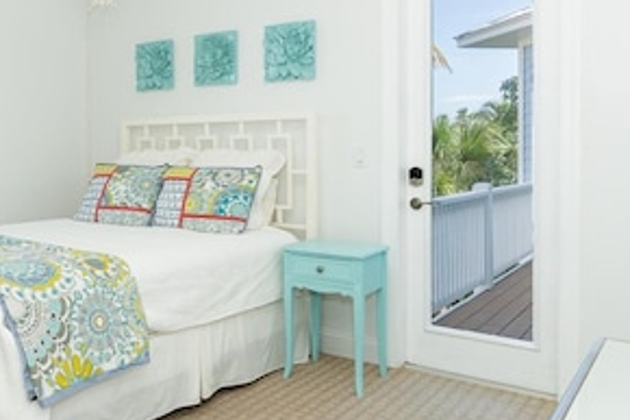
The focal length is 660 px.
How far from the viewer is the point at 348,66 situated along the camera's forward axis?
3.54 m

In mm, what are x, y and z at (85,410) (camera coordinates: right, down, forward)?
(-821, 713, 2312)

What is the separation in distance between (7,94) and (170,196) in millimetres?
1418

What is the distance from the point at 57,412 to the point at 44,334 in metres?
0.31

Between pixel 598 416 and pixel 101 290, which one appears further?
pixel 101 290

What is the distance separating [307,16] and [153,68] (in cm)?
113

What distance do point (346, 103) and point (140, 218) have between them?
1.26 metres

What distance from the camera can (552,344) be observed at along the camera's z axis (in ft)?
10.8

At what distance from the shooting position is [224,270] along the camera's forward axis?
298 cm

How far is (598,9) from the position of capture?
9.87ft

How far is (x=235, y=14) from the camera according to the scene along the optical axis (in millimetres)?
3882

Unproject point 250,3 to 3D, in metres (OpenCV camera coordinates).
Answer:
(-0.38, -1.21, 3.82)

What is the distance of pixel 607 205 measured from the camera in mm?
3070

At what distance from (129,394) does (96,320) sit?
16.1 inches

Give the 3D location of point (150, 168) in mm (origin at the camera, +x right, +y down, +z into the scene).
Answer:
(-938, -235, 3669)

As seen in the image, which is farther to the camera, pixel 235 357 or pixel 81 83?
pixel 81 83

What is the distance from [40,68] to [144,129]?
0.82m

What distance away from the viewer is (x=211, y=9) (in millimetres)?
3951

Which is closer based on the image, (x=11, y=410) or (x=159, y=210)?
(x=11, y=410)

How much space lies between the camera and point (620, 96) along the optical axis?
300 centimetres

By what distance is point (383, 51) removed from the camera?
3.43 metres

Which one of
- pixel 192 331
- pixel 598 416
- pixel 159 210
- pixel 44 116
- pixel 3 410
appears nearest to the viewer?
pixel 598 416

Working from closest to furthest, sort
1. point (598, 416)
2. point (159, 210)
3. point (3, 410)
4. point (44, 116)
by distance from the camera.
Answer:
point (598, 416) < point (3, 410) < point (159, 210) < point (44, 116)
